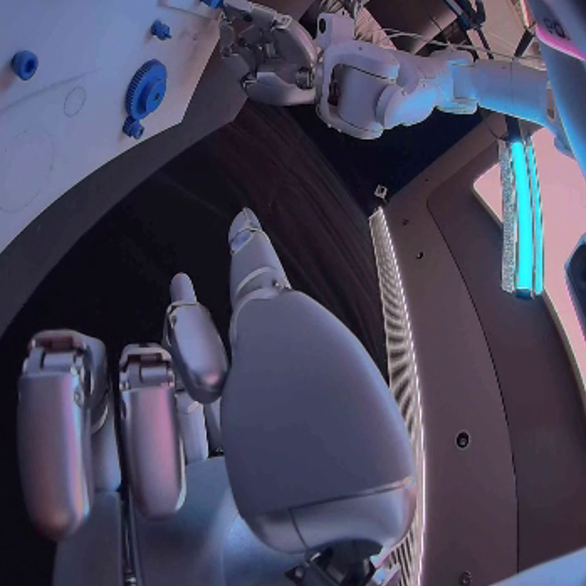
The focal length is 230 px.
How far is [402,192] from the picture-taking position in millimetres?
2813

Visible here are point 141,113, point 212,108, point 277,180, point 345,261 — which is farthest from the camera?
point 345,261

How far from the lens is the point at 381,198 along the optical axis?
9.889 feet

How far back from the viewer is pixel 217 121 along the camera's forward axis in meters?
0.568

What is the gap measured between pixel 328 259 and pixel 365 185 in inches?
74.88

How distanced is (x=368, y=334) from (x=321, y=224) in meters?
0.729

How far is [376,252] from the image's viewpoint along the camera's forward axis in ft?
8.738

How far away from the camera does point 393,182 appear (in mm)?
2848

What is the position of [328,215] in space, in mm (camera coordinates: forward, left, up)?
(1860, -300, 510)

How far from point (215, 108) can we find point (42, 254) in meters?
0.482

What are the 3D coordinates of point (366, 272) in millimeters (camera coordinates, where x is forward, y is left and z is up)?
(2085, -689, 155)

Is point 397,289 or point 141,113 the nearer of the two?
point 141,113

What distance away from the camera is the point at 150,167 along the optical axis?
0.353m

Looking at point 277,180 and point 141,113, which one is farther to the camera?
point 277,180

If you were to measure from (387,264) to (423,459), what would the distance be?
1.613m

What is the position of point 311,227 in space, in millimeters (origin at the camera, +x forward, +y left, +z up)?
(1519, -129, 351)

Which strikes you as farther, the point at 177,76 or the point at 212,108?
the point at 212,108

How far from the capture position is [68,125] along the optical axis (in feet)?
0.364

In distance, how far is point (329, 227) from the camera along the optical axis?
1.786m

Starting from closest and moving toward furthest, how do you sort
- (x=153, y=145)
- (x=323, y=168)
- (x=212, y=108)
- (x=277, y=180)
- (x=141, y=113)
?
(x=141, y=113) → (x=153, y=145) → (x=212, y=108) → (x=277, y=180) → (x=323, y=168)

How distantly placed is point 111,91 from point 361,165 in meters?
3.129

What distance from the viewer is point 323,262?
145.7 centimetres

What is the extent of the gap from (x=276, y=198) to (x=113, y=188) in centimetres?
107.8
